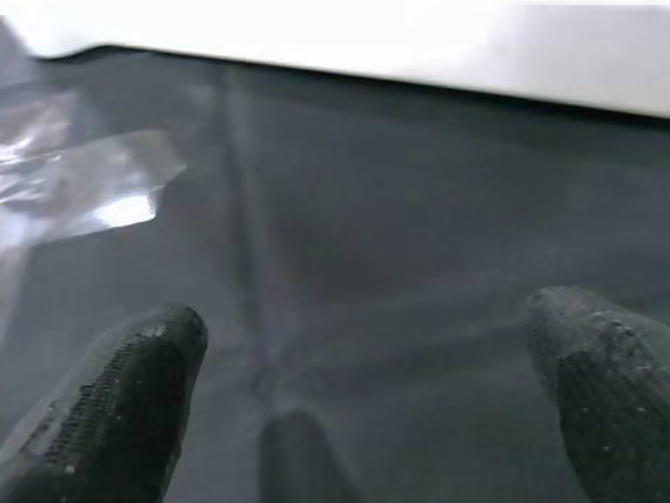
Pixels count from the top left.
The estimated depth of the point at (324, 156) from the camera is 7.6 in.
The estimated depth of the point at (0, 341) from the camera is 6.2 in.
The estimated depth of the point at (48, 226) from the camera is 7.4 in.
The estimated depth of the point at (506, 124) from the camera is 7.3 in.
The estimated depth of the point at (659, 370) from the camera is 2.6 in.
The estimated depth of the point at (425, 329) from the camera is 5.5 in.
